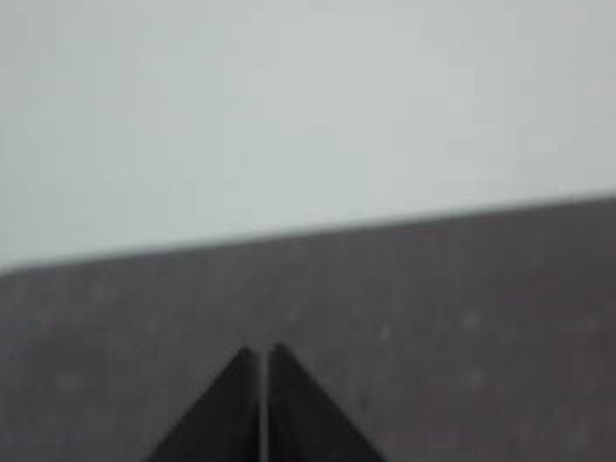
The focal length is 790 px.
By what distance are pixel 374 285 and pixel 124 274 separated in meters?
0.233

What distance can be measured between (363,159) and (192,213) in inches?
6.68

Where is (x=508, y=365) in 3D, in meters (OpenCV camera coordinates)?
(0.136, 0.091, 0.555)

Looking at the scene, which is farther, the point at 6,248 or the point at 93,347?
the point at 6,248

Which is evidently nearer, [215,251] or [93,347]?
[93,347]

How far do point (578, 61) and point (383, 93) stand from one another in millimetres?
181

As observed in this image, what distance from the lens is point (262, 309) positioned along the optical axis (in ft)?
2.138

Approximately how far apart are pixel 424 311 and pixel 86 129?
13.23 inches

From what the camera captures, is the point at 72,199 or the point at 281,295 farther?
the point at 72,199

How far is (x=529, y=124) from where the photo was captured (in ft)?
2.473

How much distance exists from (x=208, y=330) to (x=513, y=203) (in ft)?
1.102

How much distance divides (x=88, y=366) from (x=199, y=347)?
85 mm

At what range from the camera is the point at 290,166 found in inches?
29.08

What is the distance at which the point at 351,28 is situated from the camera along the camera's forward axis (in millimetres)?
695

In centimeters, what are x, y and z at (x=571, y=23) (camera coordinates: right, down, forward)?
(23.7, -18.8, 72.0)

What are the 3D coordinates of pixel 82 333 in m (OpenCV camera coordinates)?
(-0.183, 0.084, 0.642)

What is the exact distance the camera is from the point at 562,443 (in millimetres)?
480

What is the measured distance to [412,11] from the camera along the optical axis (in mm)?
697

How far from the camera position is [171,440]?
9.4 centimetres

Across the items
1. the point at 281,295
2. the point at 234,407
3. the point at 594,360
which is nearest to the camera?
the point at 234,407

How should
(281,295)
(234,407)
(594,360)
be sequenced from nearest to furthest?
(234,407) < (594,360) < (281,295)

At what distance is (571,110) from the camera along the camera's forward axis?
29.66 inches

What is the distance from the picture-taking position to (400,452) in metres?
0.484
